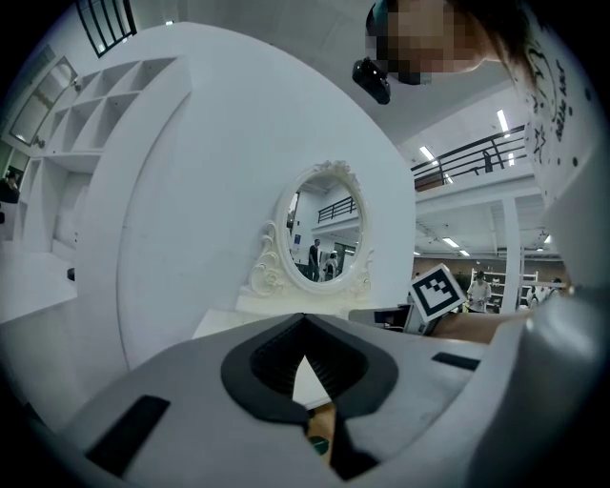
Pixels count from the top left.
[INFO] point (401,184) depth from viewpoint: 102.2 cm
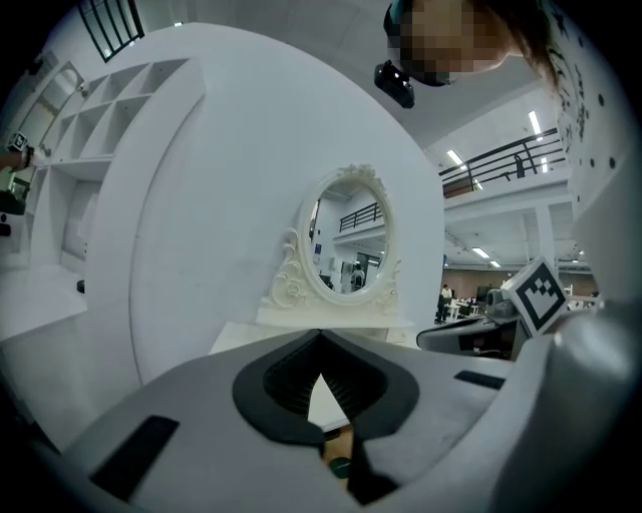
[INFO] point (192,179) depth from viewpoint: 48.8 cm
